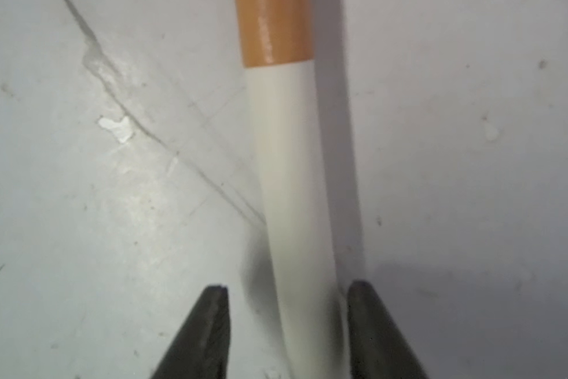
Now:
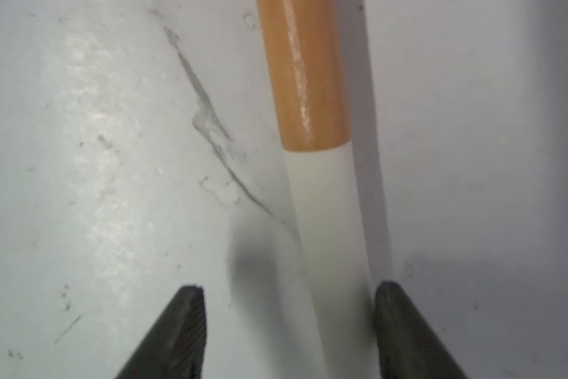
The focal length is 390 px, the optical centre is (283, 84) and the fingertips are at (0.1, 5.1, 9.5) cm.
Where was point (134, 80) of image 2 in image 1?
[26, 28]
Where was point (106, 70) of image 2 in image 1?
[2, 22]
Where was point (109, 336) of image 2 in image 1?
[30, 283]
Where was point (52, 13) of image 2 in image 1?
out of view
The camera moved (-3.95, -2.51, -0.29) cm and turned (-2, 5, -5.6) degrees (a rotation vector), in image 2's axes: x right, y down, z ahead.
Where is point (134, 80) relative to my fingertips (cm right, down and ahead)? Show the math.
Match in image 1: (26, 28)
Lens distortion: small
Corrected for the turn = (26, 28) rotated by (2, -5, 5.6) degrees = (-20, -18)
Parallax in x = -20 - 134 = -154 px
Pixels from centre = -20 - 283 = -303 px
Depth = (focal length * move right - pixels from centre * move ahead) / parallax = (390 * (-3.95) - (-303) * (-0.29)) / (-154) = (-1540.5 - 87.87) / (-154) = -1628.37 / (-154) = 10.6 cm
Right of the camera = (x - centre x) * depth / focal length = (134 - 283) * 10.6 / 390 = -4.0 cm
Down from the camera = (y - centre y) * depth / focal length = (80 - 84) * 10.6 / 390 = -0.1 cm
From the fingertips = (right, down, depth) - fingertips = (-4.0, -0.1, 10.6) - (0.1, 5.1, 9.5) = (-4.1, -5.2, 1.1) cm
Would the fingertips close on that exact spot? no
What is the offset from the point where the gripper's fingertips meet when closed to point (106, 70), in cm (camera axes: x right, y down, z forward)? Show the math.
Match in image 1: (2, 22)
Lens distortion: small
Corrected for the turn = (2, 22) rotated by (2, -5, 5.6) degrees = (-47, -28)
Parallax in x = -47 - 106 = -153 px
Pixels from centre = -47 - 283 = -330 px
Depth = (focal length * move right - pixels from centre * move ahead) / parallax = (390 * (-3.95) - (-330) * (-0.29)) / (-153) = (-1540.5 - 95.7) / (-153) = -1636.2 / (-153) = 10.7 cm
Right of the camera = (x - centre x) * depth / focal length = (106 - 283) * 10.7 / 390 = -4.9 cm
Down from the camera = (y - centre y) * depth / focal length = (70 - 84) * 10.7 / 390 = -0.4 cm
From the fingertips = (right, down, depth) - fingertips = (-4.9, -0.4, 10.7) - (0.1, 5.1, 9.5) = (-5.0, -5.5, 1.2) cm
Would the fingertips close on that exact spot? no
